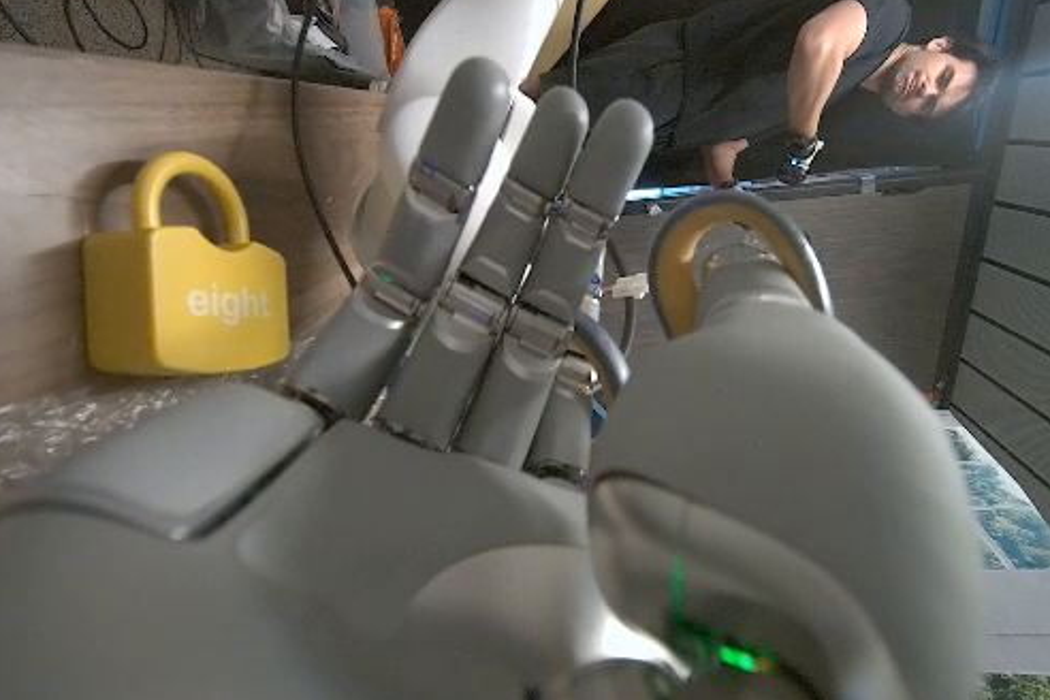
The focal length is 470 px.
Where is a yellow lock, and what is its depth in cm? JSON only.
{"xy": [186, 295], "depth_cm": 17.1}
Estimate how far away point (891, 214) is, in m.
1.812
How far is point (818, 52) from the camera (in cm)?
112.2
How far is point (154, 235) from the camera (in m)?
0.161
